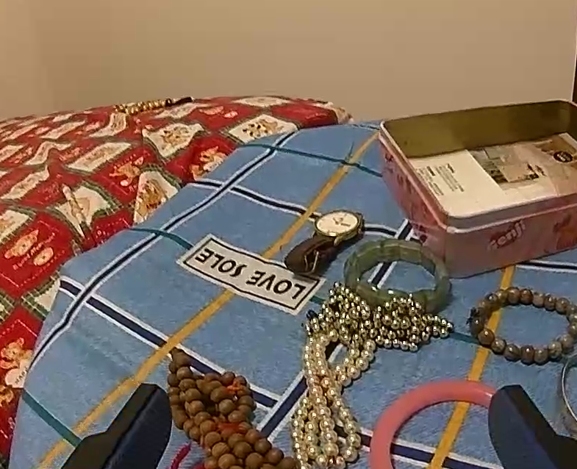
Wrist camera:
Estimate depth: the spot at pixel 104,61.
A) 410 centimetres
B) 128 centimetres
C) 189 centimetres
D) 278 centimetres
C
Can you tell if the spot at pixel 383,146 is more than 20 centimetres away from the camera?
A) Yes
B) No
A
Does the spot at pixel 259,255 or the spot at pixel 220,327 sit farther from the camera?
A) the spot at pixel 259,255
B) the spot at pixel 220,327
A
